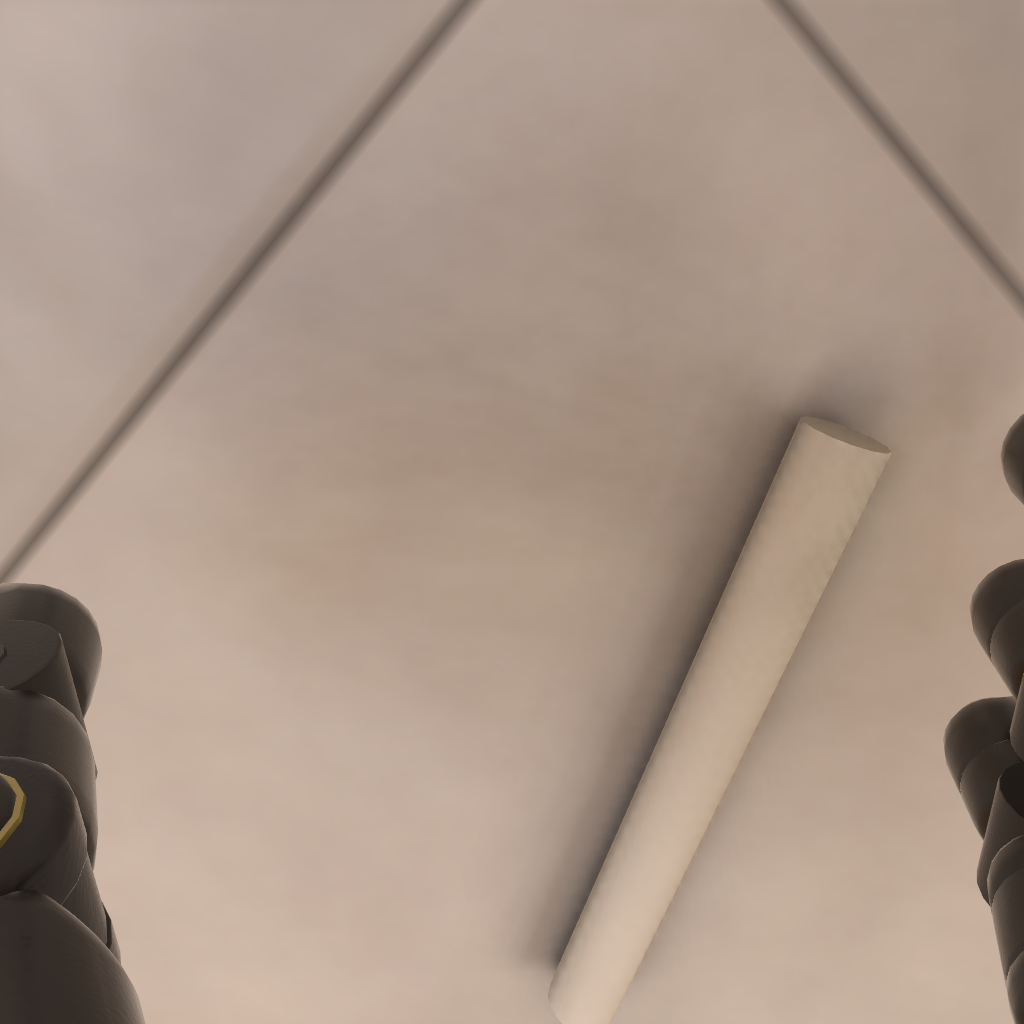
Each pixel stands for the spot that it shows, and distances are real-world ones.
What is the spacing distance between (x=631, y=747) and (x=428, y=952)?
4.06 inches

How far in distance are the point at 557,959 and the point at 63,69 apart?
0.938 ft

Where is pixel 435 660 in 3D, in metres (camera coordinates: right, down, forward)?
(-0.021, 0.042, 0.240)

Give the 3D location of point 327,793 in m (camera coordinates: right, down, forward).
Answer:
(-0.055, 0.084, 0.257)

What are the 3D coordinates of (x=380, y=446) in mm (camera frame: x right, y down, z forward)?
(-33, -16, 215)

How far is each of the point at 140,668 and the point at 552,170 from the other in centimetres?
17.1

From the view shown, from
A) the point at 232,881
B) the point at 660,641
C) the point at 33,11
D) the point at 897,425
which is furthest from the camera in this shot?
the point at 232,881

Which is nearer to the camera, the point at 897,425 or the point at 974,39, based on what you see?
the point at 974,39

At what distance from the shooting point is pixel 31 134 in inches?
7.35

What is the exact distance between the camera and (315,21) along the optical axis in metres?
0.179

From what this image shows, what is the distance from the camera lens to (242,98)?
185mm

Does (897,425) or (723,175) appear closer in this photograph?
(723,175)

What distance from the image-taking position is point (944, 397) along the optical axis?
21.3cm

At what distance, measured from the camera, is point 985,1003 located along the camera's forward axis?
0.296 meters

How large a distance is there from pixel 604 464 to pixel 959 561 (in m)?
0.101

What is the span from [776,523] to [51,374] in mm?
179

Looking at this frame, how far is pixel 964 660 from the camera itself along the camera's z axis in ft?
0.795

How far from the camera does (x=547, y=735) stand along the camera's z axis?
25.0 centimetres

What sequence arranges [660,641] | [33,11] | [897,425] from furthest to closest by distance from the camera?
[660,641] > [897,425] > [33,11]

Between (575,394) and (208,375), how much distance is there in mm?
89

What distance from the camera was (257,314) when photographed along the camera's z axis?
20.2 centimetres

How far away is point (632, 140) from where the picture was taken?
7.44 inches
